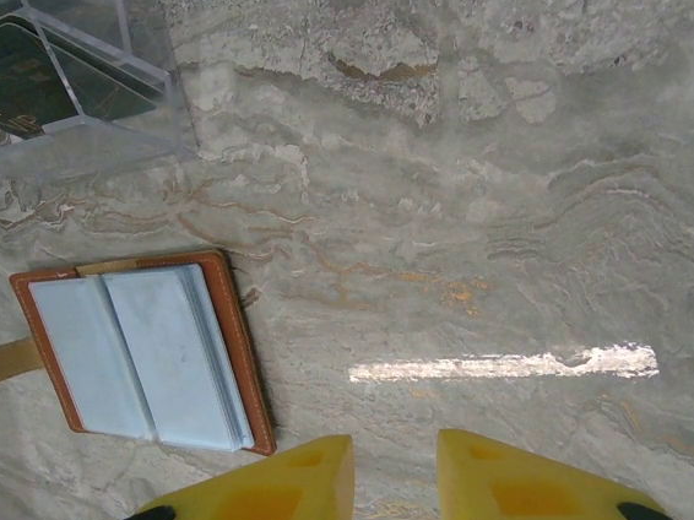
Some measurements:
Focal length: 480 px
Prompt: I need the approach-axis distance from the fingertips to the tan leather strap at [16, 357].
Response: 17 centimetres

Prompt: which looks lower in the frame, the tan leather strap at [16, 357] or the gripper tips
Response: the gripper tips

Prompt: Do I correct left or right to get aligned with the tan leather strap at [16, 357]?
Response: left

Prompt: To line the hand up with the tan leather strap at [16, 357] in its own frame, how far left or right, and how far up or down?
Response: 23 centimetres to the left and 10 centimetres down

